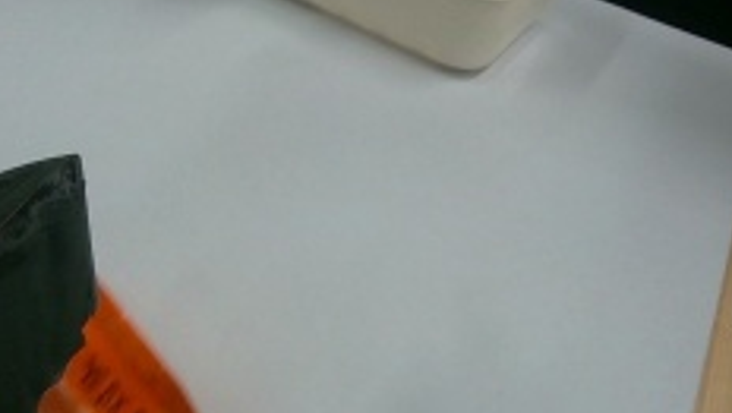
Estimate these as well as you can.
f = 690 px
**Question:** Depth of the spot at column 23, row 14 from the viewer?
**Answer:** I'd estimate 33.2 centimeters.

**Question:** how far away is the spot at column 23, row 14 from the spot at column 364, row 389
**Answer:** Around 25.8 centimeters.

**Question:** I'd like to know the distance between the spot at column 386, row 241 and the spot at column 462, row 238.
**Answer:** ~3.2 centimeters

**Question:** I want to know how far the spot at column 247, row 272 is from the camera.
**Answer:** 23.9 centimeters from the camera.

